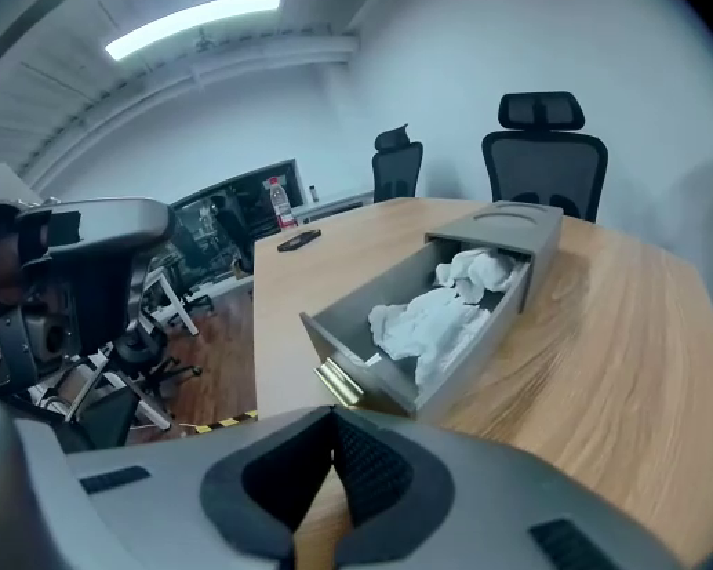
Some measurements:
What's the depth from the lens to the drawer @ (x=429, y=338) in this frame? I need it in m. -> 0.15
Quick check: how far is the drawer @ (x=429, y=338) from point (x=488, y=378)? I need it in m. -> 0.05
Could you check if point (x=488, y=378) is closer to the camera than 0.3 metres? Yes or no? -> Yes.
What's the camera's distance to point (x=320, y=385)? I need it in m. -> 0.15
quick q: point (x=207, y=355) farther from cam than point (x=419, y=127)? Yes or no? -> No.
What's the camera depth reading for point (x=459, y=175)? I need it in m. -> 1.53
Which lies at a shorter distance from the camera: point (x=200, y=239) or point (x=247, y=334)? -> point (x=247, y=334)
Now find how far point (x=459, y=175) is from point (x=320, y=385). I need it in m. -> 1.89
